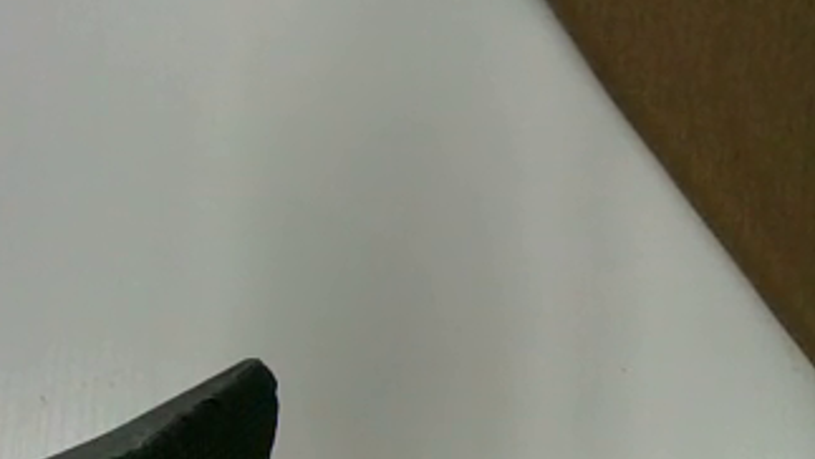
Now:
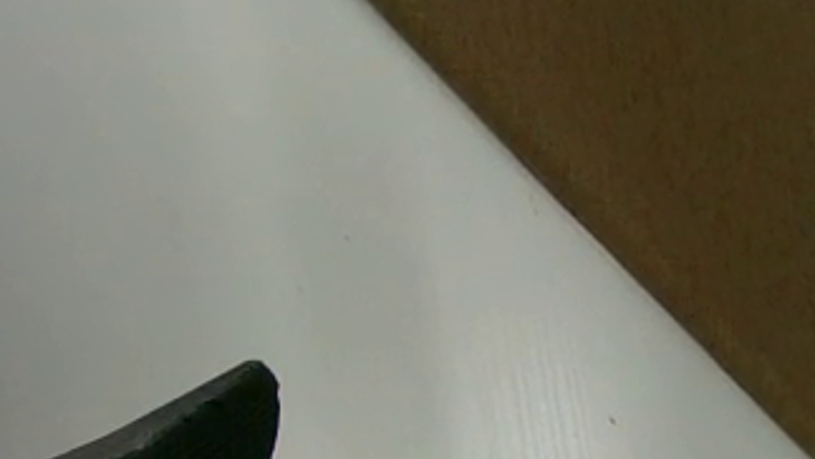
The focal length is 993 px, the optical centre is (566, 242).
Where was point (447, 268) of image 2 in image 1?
[702, 412]
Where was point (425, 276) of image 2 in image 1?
[682, 416]
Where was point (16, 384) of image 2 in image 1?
[359, 456]
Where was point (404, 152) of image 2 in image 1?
[681, 308]
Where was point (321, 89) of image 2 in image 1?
[620, 248]
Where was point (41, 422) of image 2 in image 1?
out of view
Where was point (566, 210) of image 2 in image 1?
out of view
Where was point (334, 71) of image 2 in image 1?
[632, 234]
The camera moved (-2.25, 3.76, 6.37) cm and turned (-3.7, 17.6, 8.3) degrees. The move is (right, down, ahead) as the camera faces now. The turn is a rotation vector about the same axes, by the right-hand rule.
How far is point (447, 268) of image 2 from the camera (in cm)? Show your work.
Match in image 1: (702, 412)
Lens distortion: small
With the camera's turn undone = (702, 412) rotated by (3.7, -17.6, -8.3) degrees = (414, 348)
Parallax in y = 348 - 268 = 80 px
Pixels from centre = 348 - 242 = 106 px
Depth = (focal length * move down - pixels from centre * move ahead) / parallax = (993 * 3.76 - 106 * 6.37) / 80 = (3733.68 - 675.22) / 80 = 3058.46 / 80 = 38.2 cm
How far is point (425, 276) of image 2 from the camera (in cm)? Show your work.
Match in image 1: (682, 416)
Lens distortion: small
With the camera's turn undone = (682, 416) rotated by (3.7, -17.6, -8.3) degrees = (395, 355)
Parallax in y = 355 - 276 = 79 px
Pixels from centre = 355 - 242 = 113 px
Depth = (focal length * move down - pixels from centre * move ahead) / parallax = (993 * 3.76 - 113 * 6.37) / 79 = (3733.68 - 719.81) / 79 = 3013.87 / 79 = 38.2 cm
